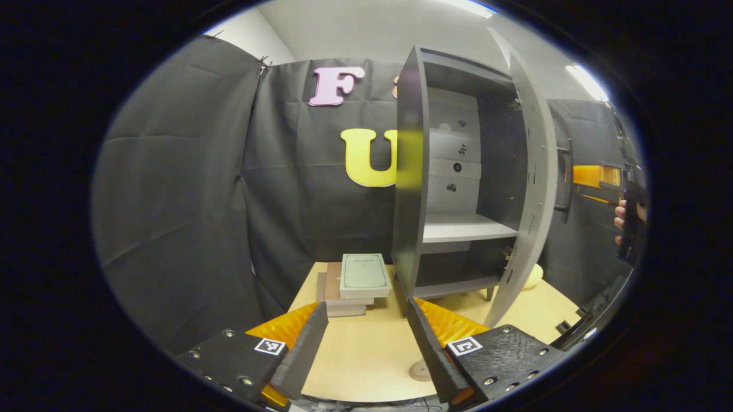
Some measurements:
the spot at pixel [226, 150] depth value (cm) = 67.7
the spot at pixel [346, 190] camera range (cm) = 91.3
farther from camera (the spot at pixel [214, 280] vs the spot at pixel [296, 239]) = spot at pixel [296, 239]
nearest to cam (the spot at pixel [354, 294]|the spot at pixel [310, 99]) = spot at pixel [354, 294]
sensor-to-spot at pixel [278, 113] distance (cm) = 82.4
